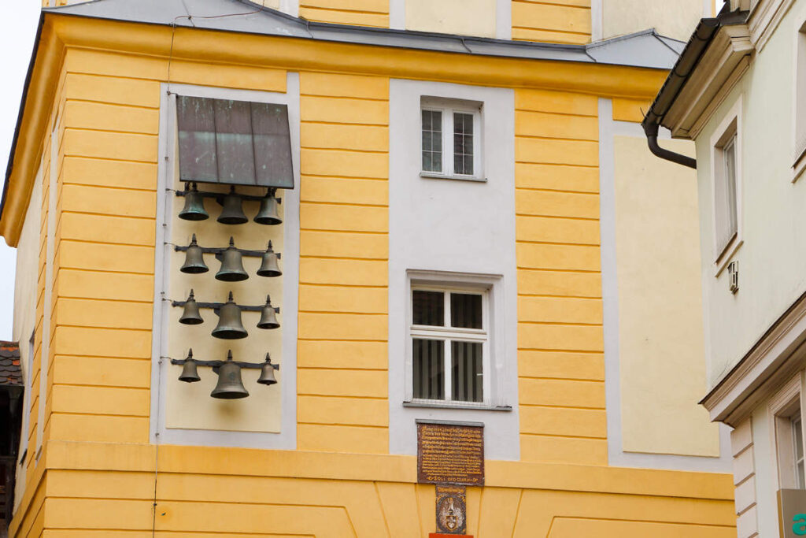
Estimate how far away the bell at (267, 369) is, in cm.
2029.7
